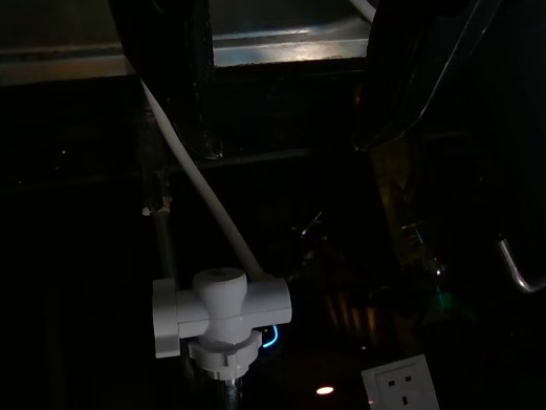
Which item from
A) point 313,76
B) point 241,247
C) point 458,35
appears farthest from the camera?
point 313,76

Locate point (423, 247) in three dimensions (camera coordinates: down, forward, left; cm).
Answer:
(4.8, 47.0, -16.7)

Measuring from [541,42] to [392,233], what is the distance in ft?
0.736

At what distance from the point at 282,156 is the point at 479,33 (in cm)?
44.5

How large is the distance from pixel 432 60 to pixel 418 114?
1.3cm

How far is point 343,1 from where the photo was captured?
16.37 inches

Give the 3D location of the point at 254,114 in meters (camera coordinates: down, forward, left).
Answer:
(-0.108, 0.498, 0.023)

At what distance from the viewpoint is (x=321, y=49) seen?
16.97 inches

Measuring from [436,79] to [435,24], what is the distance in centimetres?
1.1

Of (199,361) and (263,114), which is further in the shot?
(263,114)

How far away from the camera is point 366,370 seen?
48.5cm

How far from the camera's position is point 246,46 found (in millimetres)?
416

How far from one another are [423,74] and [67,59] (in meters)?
0.387

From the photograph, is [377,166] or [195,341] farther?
[377,166]

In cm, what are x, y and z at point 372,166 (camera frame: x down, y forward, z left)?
(-4.4, 48.2, -11.3)

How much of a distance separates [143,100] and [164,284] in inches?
8.50

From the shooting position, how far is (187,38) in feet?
0.223

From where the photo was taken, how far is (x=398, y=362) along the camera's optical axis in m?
0.493

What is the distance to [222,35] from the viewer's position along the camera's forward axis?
1.343ft

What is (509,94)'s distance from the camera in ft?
1.228

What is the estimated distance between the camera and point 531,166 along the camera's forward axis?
1.190 ft

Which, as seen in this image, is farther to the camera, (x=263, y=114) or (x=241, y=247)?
(x=263, y=114)

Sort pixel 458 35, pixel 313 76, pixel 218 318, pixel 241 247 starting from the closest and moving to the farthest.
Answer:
pixel 458 35 < pixel 218 318 < pixel 241 247 < pixel 313 76
